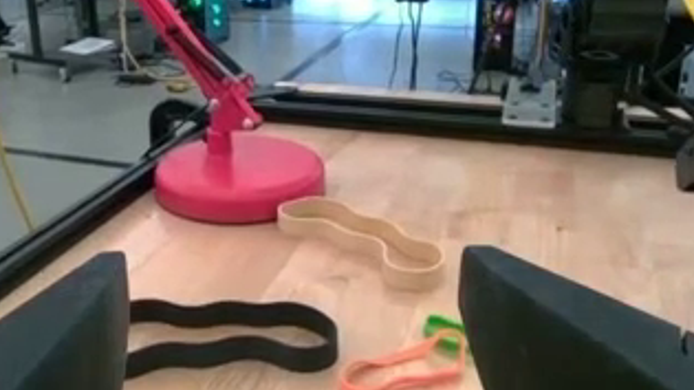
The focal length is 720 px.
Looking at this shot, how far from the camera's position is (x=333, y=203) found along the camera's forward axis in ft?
1.862

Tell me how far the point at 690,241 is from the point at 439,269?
7.63 inches

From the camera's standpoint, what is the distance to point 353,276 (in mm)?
486

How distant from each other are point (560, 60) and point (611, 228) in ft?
0.764

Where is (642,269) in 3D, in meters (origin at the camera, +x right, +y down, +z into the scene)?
(0.190, 0.048, 0.512)

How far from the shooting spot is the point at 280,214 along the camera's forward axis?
54.2 centimetres

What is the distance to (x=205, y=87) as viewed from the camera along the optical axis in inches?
23.30

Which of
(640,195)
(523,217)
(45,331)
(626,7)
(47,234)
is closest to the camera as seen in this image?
(45,331)

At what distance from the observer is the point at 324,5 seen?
4.809 metres

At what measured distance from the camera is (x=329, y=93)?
0.857 meters

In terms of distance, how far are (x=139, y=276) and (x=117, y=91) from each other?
3646 mm

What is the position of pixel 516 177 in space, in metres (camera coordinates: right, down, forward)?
(0.144, -0.017, 0.656)

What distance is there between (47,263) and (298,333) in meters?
0.193

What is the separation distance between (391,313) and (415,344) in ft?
0.106

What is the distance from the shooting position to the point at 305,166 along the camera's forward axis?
60.1cm

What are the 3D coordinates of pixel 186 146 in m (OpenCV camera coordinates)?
(-0.149, -0.045, 0.643)

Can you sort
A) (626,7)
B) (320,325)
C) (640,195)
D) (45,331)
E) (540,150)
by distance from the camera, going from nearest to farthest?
(45,331), (320,325), (640,195), (626,7), (540,150)

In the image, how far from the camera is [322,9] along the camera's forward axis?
4.783 metres

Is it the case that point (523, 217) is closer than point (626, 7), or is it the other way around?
point (523, 217)

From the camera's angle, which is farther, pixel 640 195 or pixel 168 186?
pixel 640 195

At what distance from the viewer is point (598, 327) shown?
82mm

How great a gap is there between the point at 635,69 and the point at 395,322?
418mm
